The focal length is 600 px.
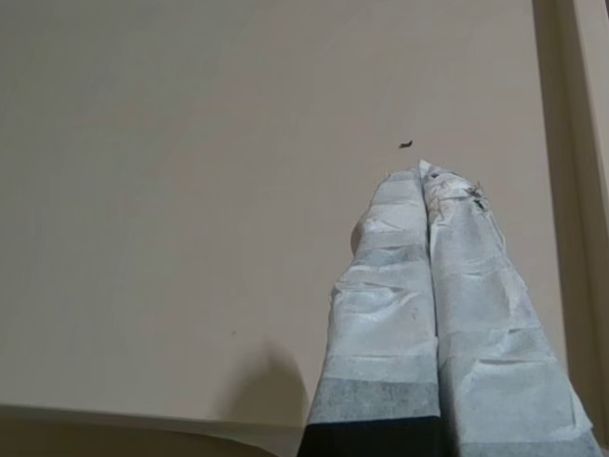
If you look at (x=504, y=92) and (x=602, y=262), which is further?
(x=504, y=92)

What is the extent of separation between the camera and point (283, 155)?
28.7 centimetres

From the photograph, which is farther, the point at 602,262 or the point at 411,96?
the point at 411,96

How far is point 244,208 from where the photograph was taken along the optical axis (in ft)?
0.913

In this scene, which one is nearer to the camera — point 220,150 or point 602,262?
point 602,262

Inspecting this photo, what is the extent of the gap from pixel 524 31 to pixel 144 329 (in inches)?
9.23

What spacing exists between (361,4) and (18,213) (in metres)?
0.199

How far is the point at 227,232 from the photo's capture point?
274 millimetres

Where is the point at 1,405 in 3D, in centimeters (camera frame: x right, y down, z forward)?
(-11.9, 7.0, 25.3)

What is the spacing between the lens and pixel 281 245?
0.268 metres

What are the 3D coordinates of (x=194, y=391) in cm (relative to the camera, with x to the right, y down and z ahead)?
(-4.3, 6.5, 24.6)

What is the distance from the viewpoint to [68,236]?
282 mm

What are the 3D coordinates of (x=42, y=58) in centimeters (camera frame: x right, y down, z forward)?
(-13.6, -9.0, 32.9)

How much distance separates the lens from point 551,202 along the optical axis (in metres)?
0.261

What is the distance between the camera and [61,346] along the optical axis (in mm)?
261

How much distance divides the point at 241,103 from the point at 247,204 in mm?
57

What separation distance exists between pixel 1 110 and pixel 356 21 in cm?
18.6

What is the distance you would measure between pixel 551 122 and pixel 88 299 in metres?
0.225

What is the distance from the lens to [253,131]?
295 millimetres

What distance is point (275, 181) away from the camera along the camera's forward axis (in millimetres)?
282

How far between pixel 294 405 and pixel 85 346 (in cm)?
9.1
